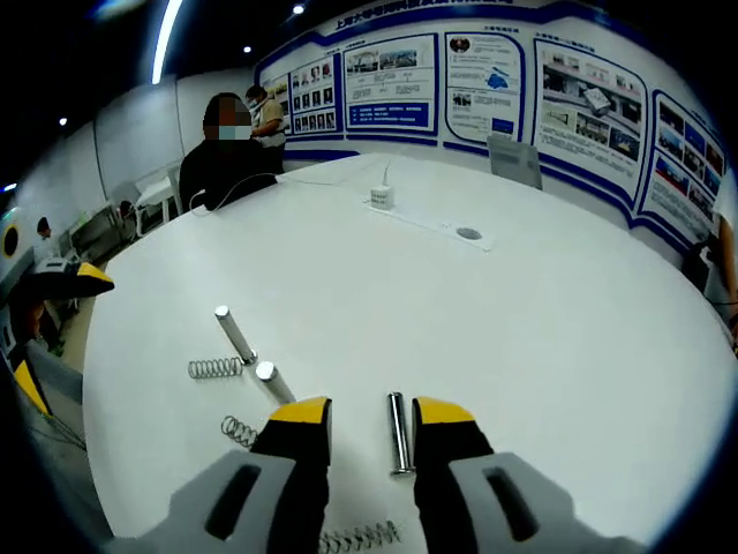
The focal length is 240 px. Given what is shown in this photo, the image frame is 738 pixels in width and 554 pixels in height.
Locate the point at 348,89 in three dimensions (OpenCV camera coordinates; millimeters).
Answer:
(-278, -2215, 2072)

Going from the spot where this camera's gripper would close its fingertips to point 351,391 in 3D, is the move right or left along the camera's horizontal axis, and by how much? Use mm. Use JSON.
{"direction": "left", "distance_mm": 20}

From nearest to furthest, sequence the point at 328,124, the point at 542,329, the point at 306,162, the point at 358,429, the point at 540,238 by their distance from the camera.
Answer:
the point at 358,429 → the point at 542,329 → the point at 540,238 → the point at 328,124 → the point at 306,162

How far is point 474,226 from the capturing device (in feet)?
1.251

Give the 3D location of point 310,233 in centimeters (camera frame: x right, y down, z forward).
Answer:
(-9.8, -8.1, 36.5)

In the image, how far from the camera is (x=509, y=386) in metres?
0.159

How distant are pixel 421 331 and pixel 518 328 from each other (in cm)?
10.0

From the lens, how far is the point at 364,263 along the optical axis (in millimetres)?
295

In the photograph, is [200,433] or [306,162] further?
[306,162]

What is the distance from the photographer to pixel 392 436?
0.133m

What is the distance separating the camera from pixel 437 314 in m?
0.226

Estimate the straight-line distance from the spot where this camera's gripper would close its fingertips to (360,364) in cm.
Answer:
6.0

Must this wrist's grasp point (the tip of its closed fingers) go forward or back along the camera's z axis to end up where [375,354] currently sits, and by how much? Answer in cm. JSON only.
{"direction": "forward", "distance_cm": 6.6}

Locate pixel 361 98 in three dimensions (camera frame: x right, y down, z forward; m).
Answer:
(-0.129, -2.031, 2.065)

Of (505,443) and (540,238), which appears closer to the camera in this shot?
(505,443)

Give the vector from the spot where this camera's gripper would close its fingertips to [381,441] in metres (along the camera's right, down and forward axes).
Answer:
(0.001, 0.040, 0.009)

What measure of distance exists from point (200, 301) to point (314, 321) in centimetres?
15.8

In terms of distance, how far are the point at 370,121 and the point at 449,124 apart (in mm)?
922

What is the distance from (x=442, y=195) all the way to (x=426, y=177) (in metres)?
0.178

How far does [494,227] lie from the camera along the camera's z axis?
1.257ft

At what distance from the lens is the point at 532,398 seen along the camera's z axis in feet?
0.481

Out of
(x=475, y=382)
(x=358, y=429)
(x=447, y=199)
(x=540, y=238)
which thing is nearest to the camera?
(x=358, y=429)

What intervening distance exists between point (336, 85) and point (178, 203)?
92.21 inches

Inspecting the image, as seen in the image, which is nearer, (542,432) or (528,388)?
(542,432)

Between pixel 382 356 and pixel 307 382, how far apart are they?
0.208ft

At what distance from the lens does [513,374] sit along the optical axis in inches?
6.58

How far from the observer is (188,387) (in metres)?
0.153
